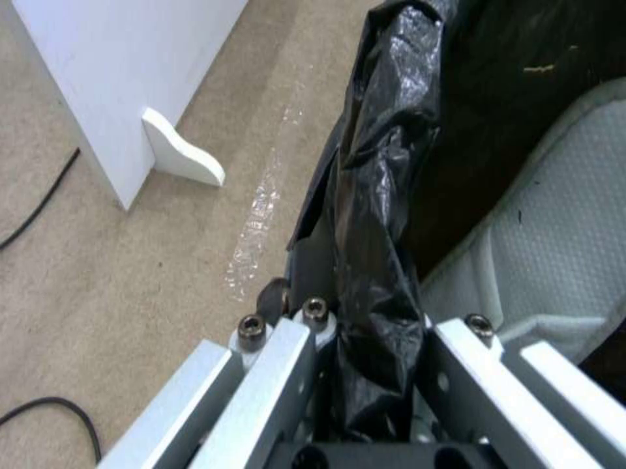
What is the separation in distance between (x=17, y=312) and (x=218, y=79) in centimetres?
52.3

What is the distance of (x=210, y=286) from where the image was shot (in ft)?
1.796

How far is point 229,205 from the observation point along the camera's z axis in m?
0.620

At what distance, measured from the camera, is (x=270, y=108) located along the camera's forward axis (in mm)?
741

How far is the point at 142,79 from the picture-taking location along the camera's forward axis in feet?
1.794

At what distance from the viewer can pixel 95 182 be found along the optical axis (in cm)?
62.3

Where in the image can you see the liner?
[379, 260]

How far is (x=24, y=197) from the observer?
1.965ft

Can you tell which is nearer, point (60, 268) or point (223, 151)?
point (60, 268)

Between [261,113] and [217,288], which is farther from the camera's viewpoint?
[261,113]

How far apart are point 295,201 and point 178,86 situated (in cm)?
30.0

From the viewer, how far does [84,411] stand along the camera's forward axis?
1.493ft

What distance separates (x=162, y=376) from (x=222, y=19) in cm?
62.2

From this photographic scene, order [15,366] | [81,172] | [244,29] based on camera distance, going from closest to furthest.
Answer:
[15,366]
[81,172]
[244,29]

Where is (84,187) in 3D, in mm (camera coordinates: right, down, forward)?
(-446, -68, 617)

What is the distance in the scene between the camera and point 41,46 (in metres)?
0.374

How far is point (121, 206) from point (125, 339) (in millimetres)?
181

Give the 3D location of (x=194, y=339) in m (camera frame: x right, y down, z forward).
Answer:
(-0.188, 0.127, 0.508)
